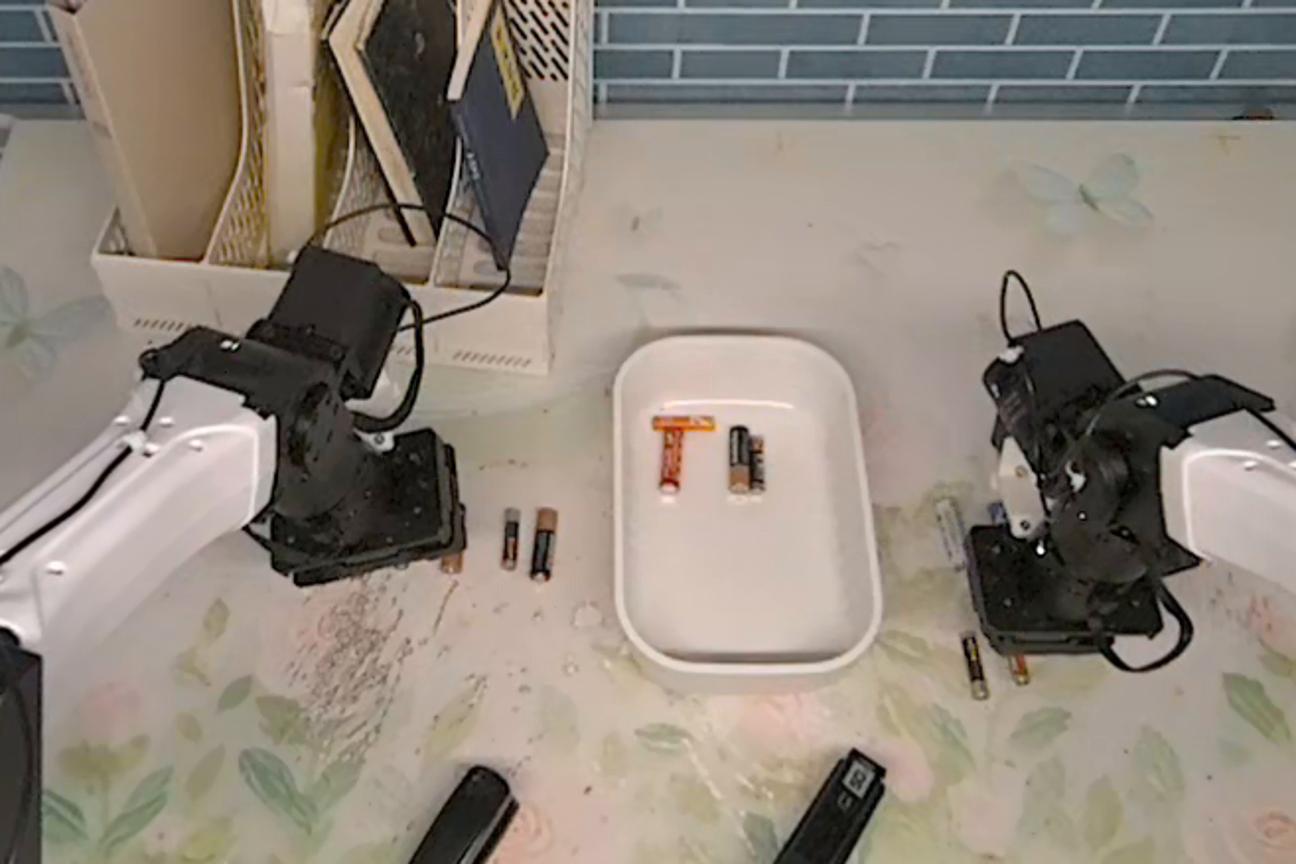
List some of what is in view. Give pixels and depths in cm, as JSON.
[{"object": "dark blue notebook", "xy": [492, 131], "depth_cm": 103.5}]
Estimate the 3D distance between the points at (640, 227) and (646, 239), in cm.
1.3
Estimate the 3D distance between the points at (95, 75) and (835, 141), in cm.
61.6
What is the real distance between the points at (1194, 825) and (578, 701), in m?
0.375
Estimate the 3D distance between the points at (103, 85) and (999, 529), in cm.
60.1
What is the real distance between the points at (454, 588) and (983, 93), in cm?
64.3
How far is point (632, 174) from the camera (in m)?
1.190
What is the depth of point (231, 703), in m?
0.907
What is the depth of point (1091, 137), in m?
1.227
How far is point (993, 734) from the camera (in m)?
0.900
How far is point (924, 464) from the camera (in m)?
1.018
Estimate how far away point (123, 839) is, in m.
0.858
